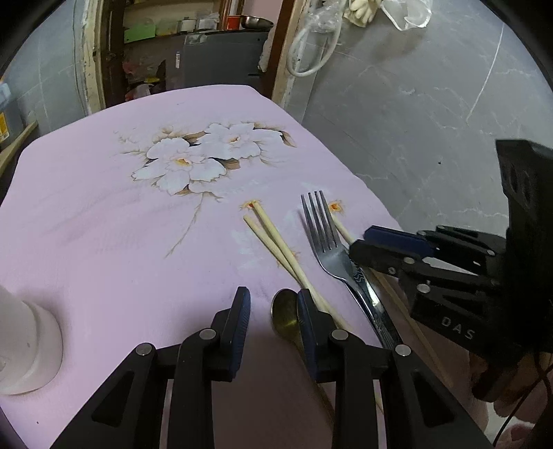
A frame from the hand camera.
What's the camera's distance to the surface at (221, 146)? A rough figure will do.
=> 210 mm, roughly.
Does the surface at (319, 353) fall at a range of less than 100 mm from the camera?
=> Yes
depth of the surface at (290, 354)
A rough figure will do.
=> Its depth is about 107 mm.
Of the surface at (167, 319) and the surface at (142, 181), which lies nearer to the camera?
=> The surface at (167, 319) is closer to the camera.
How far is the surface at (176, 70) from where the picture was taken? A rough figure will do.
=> I'd estimate 758 mm.
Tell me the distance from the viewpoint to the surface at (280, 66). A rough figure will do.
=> Depth: 632 mm.
